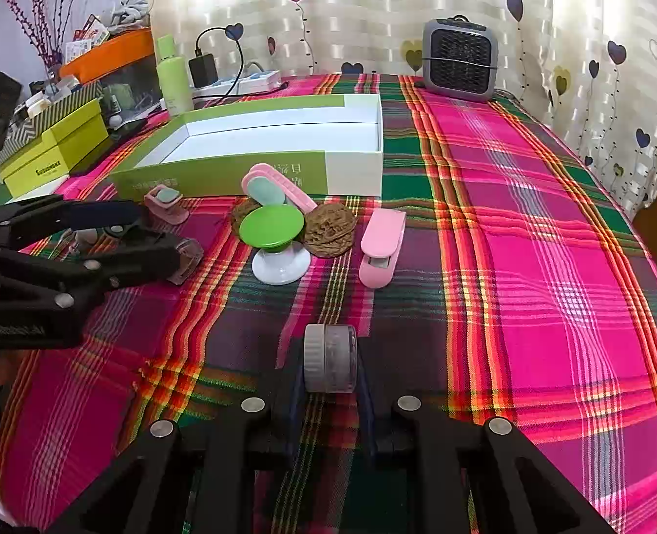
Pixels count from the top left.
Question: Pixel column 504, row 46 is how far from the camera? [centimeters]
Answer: 43.8 cm

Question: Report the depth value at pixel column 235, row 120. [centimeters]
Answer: 31.4 cm

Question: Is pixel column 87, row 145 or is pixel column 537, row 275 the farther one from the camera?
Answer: pixel column 87, row 145

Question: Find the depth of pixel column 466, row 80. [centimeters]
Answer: 35.8 cm

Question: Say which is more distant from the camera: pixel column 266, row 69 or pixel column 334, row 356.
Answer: pixel column 266, row 69

